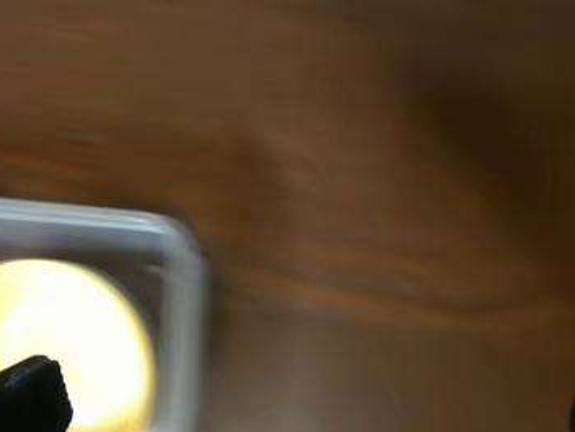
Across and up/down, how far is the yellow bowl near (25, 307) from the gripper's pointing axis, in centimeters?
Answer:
left 14.5, then down 8.2
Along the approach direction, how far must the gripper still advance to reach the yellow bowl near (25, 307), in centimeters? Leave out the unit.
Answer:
14.8
